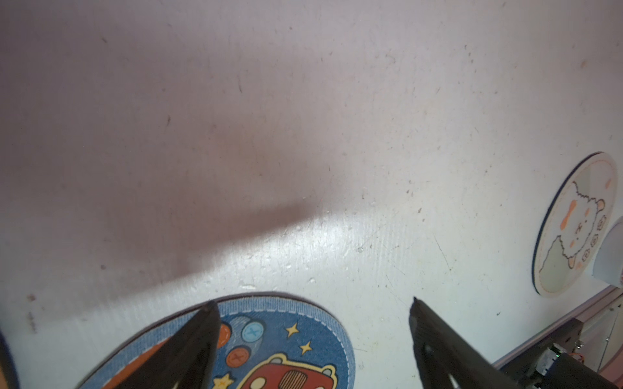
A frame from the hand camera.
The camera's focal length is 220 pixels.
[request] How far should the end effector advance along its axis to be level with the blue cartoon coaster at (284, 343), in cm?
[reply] Estimated 2.2 centimetres.
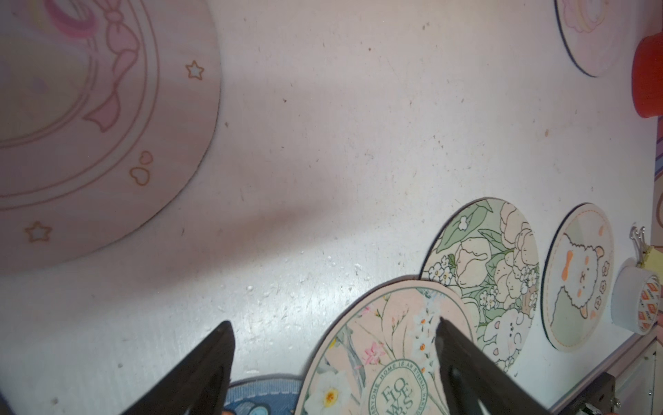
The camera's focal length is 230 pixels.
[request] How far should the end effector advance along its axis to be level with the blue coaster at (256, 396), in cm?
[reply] Estimated 1.4 centimetres.
